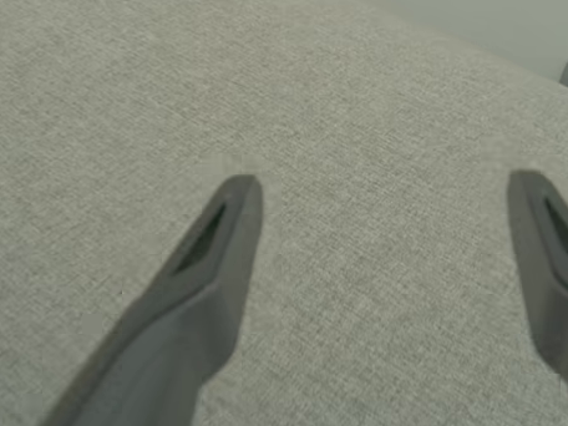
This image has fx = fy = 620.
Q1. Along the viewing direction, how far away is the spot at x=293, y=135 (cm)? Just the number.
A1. 27

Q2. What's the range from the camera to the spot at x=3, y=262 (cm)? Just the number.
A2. 22

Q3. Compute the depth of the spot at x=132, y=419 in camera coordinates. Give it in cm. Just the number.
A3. 7

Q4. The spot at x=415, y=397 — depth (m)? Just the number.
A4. 0.19

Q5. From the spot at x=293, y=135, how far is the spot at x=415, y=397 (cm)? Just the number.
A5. 13

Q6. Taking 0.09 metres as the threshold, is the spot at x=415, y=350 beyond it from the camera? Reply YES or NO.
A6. YES

